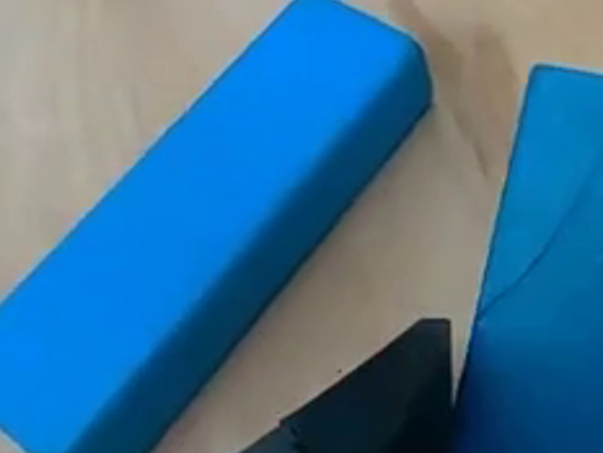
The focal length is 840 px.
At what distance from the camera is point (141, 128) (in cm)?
14.0

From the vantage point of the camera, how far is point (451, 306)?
112 mm

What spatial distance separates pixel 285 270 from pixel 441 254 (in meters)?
0.021

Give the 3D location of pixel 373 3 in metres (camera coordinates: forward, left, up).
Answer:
(0.139, -0.012, 0.037)

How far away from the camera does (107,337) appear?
0.351 ft

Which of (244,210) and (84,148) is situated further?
(84,148)

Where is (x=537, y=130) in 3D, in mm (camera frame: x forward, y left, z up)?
(100, -29, 12)

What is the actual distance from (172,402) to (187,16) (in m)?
0.068

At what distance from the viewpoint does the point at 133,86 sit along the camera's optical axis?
14.4 centimetres

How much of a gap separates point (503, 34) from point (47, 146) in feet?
0.239

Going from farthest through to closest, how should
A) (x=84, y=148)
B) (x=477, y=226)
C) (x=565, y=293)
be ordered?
(x=84, y=148) > (x=477, y=226) > (x=565, y=293)

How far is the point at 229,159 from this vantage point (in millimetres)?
115

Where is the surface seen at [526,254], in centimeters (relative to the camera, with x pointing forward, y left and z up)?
(9.8, -2.7, -0.3)

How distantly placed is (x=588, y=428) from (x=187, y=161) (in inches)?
2.42

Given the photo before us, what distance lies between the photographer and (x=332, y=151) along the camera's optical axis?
0.375ft

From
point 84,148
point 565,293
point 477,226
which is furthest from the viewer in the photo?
point 84,148

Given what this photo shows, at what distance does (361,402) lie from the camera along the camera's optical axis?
8.2 centimetres

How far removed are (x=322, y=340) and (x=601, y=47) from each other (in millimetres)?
61

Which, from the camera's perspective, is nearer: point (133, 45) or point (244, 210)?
point (244, 210)

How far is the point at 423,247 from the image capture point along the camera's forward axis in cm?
11.7

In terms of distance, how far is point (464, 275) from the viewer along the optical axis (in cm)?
11.3

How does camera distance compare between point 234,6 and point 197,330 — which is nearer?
point 197,330

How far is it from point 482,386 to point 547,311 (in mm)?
12
